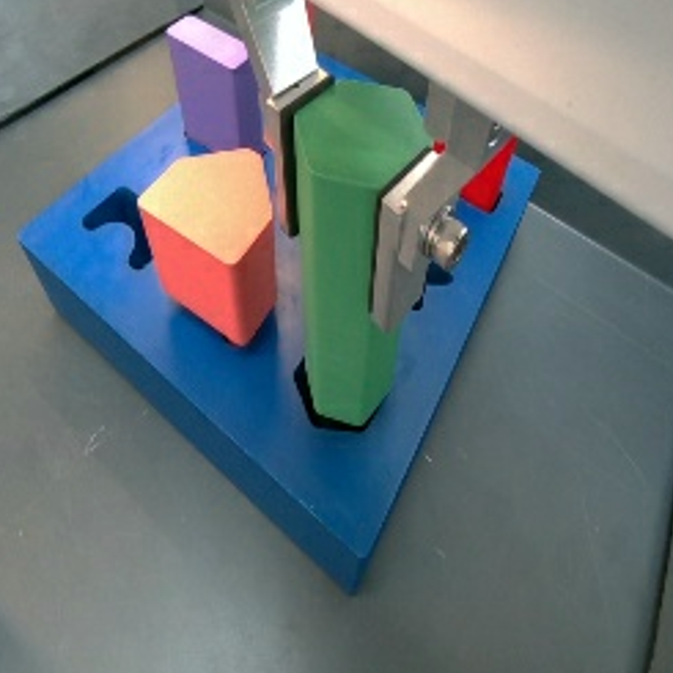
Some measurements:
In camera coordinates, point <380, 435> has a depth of 7.6 in.
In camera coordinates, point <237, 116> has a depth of 9.7 in.
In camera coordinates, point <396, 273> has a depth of 4.9 in.
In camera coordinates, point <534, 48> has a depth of 2.6 in.
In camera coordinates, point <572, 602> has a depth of 8.4 in.
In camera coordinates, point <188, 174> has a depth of 7.4 in.
